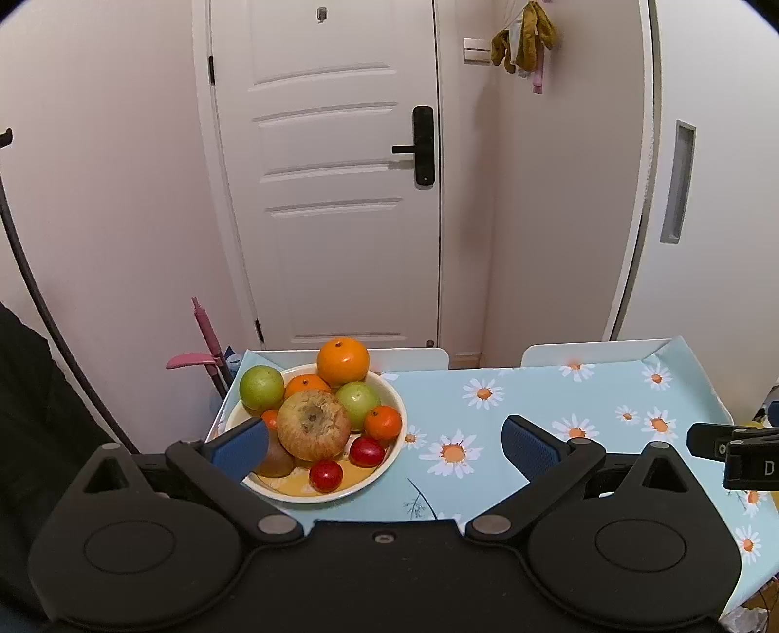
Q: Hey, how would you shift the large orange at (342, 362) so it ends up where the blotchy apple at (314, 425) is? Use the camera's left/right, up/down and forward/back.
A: 1.7 cm to the left, 5.3 cm down, 7.6 cm back
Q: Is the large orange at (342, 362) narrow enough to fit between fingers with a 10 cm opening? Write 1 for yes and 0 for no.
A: 1
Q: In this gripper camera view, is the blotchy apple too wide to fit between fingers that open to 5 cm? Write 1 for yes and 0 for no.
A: 1
